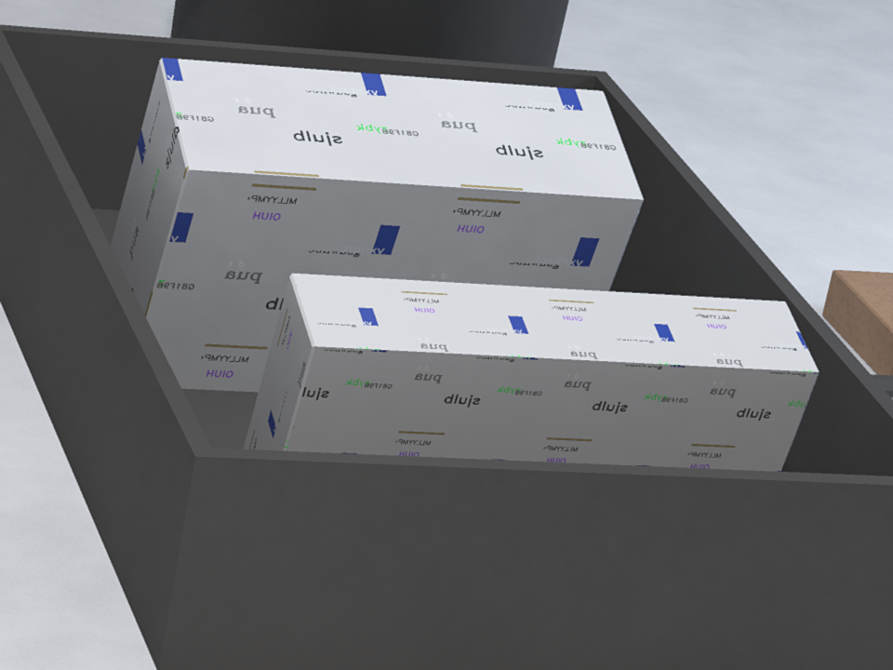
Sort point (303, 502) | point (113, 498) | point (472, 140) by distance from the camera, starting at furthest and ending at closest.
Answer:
point (472, 140) > point (113, 498) > point (303, 502)

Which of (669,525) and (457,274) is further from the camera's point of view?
(457,274)

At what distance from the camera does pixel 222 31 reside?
1.601m

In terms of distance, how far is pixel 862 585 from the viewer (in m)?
1.242

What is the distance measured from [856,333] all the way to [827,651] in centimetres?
30.6

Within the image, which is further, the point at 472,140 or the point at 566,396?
the point at 472,140

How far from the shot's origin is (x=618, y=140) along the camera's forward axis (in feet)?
4.536

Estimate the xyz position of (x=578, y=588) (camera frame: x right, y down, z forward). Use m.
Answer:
(0.042, 0.080, 1.212)

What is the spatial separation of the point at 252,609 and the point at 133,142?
376 millimetres

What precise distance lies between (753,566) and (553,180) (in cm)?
19.2

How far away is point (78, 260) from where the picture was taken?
1310 mm

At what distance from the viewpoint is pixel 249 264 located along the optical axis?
1.342 metres

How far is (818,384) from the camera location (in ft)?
4.390

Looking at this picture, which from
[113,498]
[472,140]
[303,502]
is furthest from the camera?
[472,140]

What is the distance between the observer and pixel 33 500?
1.278m

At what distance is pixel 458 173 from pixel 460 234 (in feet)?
0.076

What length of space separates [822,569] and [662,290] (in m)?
0.264

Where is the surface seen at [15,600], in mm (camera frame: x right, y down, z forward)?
(-137, 84, 1209)

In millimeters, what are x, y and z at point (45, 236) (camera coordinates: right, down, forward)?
(-143, -35, 1361)

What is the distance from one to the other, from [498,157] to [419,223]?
0.038 m

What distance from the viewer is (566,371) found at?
1236 mm

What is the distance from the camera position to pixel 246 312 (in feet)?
4.452

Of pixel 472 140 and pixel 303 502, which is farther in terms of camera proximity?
pixel 472 140
